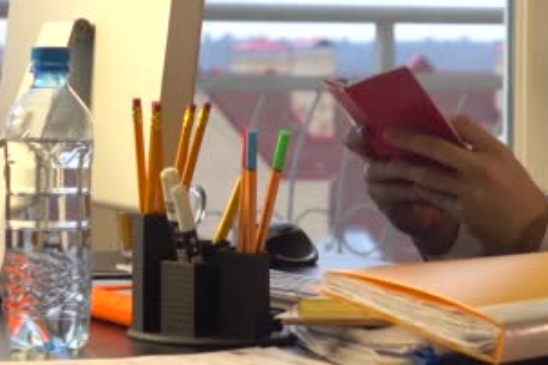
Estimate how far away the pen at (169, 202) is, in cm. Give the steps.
Edge pixels: (168, 167), (176, 228)
True size across the view ≈ 4.8 cm
Apparent size = √((176 - 168)² + (228 - 167)²) = 62 px
Focal length ≈ 2580 px
Distance = focal length × true size / apparent size = 2580 × 4.8 / 62 = 199.7 cm
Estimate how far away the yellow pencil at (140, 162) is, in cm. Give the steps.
Edge pixels: (136, 97), (143, 212)
True size across the view ≈ 9.1 cm
Apparent size = √((143 - 136)² + (212 - 97)²) = 115 px
Distance = focal length × true size / apparent size = 2580 × 9.1 / 115 = 204.2 cm
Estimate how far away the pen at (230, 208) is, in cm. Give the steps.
Edge pixels: (241, 179), (215, 244)
True size across the view ≈ 5.5 cm
Apparent size = √((241 - 215)² + (244 - 179)²) = 70 px
Distance = focal length × true size / apparent size = 2580 × 5.5 / 70 = 202.7 cm
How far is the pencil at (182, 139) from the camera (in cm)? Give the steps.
Edge pixels: (191, 103), (178, 171)
True size across the view ≈ 5.4 cm
Apparent size = √((191 - 178)² + (171 - 103)²) = 69 px
Distance = focal length × true size / apparent size = 2580 × 5.4 / 69 = 201.9 cm
